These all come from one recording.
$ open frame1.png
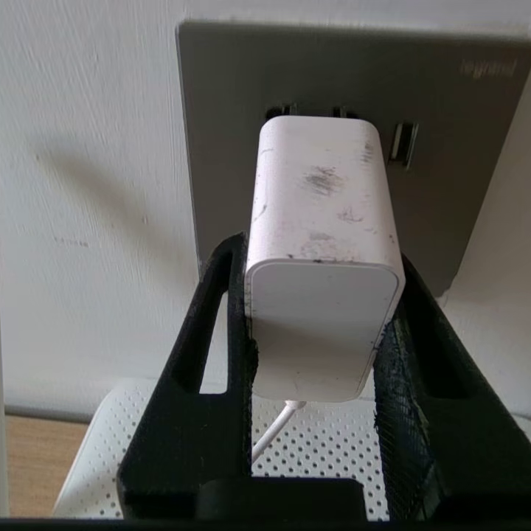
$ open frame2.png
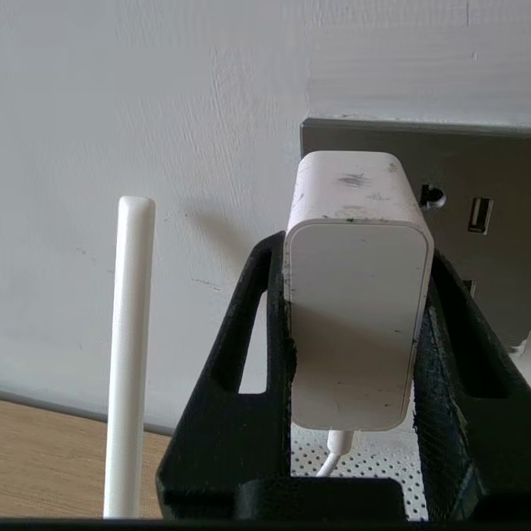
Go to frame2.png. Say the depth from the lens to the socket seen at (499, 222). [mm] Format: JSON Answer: {"answer_mm": 147}
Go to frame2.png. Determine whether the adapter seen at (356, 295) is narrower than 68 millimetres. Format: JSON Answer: {"answer": true}
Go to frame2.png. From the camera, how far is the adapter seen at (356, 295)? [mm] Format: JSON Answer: {"answer_mm": 100}
